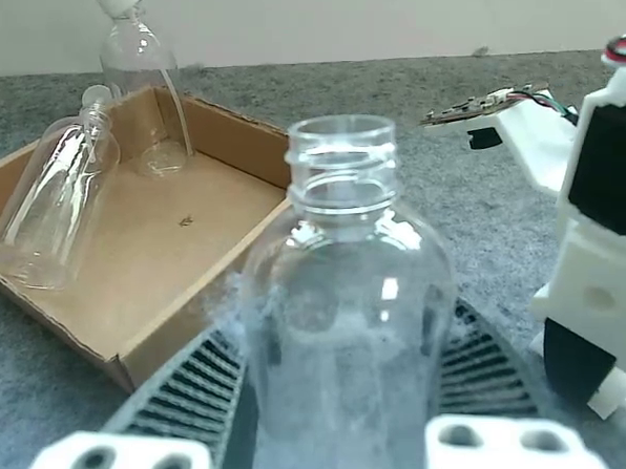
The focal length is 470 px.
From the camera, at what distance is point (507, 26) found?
433 mm

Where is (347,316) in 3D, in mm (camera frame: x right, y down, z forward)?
(7, 17, 100)

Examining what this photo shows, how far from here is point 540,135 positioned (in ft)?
0.57

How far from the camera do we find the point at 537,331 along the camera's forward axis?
233 mm

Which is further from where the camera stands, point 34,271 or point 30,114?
point 30,114

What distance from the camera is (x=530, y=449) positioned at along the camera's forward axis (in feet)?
0.25

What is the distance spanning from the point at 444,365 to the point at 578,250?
0.07 m

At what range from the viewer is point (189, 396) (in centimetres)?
9.4

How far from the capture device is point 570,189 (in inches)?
5.42

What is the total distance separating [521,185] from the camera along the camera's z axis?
0.31 meters

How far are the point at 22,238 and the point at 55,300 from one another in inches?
1.91

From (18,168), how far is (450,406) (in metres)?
0.27

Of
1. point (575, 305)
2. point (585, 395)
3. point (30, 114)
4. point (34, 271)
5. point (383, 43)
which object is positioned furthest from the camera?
point (383, 43)

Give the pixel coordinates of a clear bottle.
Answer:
(342,292)

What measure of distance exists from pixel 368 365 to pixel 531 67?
1.344ft

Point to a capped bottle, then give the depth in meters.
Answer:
(138, 67), 0.251 meters

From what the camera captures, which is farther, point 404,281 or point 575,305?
point 575,305

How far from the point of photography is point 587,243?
0.466 ft

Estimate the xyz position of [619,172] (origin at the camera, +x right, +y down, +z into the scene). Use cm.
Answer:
(8.0, -1.6, 12.4)
